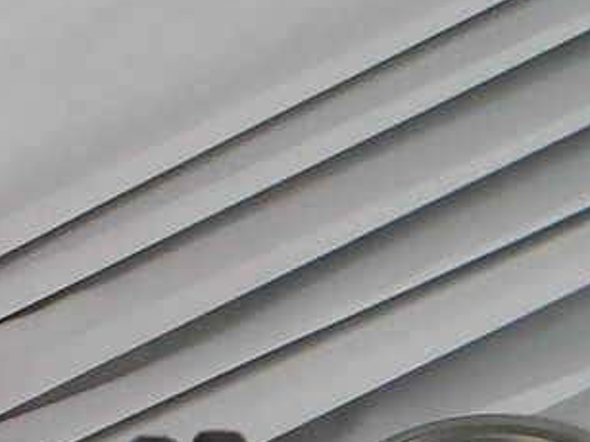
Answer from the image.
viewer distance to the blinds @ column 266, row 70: 67.1 centimetres
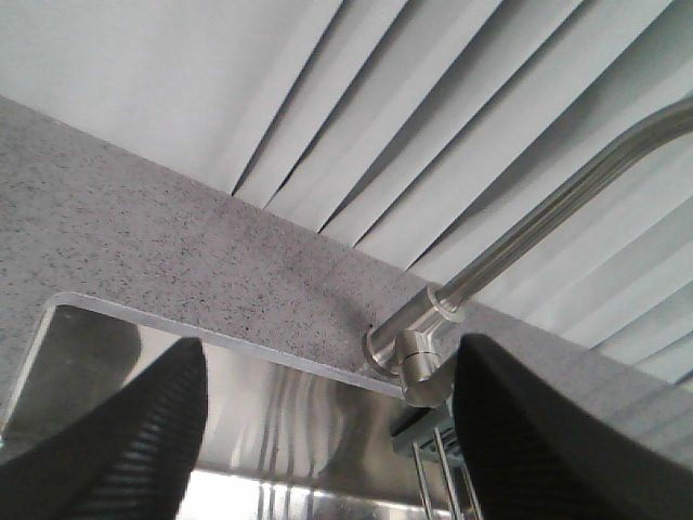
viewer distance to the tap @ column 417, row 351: 46.6 centimetres
